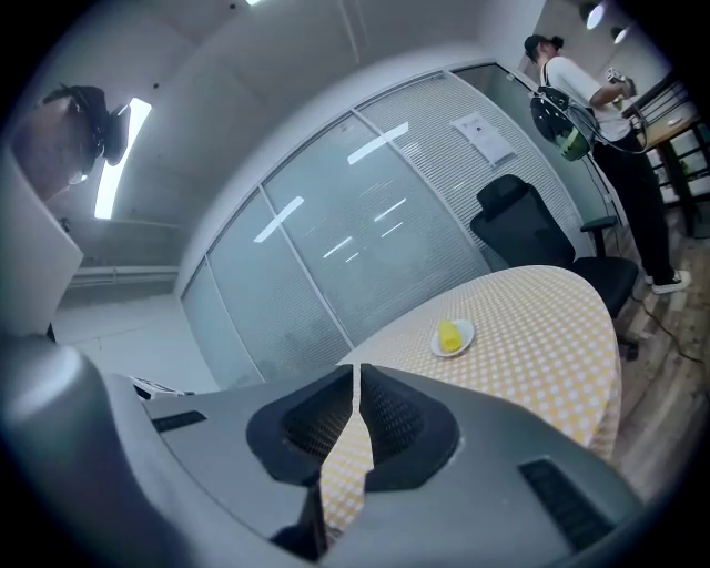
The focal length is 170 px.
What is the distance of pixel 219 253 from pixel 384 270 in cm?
174.2

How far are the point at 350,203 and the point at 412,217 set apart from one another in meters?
0.452

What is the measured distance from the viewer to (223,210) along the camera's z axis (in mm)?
1465

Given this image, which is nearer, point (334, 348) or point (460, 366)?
point (460, 366)

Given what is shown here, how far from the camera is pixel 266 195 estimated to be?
1320 mm

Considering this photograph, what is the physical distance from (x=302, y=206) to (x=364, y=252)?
63.7cm

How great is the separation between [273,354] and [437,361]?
147.3 cm

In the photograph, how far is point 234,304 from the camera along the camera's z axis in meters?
1.485

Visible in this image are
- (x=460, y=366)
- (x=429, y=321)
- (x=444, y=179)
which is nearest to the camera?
(x=460, y=366)

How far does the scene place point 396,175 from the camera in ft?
3.438

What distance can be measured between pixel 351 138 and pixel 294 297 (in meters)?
1.384

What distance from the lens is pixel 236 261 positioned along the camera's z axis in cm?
144.3

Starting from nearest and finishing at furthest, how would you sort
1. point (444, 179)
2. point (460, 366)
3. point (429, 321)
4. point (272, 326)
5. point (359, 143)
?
point (460, 366), point (429, 321), point (444, 179), point (359, 143), point (272, 326)

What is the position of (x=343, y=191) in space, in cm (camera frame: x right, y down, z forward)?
(-9.1, -69.2, 115.1)

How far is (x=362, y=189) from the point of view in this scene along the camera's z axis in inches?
43.90

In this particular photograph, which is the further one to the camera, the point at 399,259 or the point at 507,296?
the point at 399,259

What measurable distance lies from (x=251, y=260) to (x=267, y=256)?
211mm

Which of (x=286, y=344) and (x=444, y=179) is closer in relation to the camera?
(x=444, y=179)

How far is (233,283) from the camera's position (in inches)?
57.92

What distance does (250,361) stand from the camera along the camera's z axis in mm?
1483

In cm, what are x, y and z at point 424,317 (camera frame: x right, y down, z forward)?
(30.9, 15.0, 71.7)

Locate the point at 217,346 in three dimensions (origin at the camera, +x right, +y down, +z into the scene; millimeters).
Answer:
(-1660, 751, 1625)

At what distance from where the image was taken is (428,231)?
102.4 centimetres
